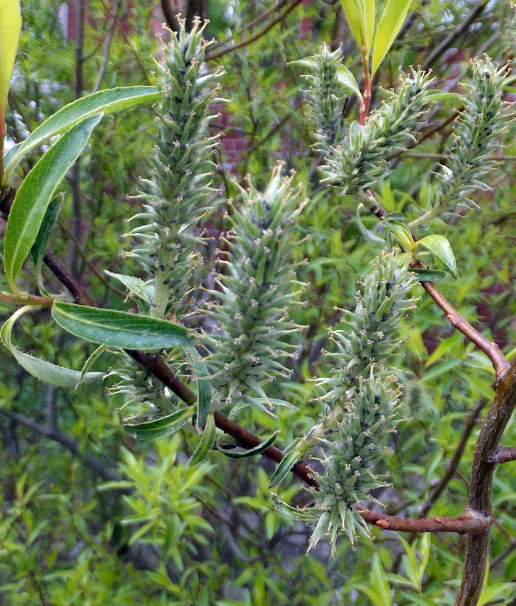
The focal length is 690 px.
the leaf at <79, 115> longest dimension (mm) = 38
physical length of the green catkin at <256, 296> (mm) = 48
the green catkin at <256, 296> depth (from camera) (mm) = 136
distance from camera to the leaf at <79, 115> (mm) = 155
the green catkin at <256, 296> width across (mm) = 17
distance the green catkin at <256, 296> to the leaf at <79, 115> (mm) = 60
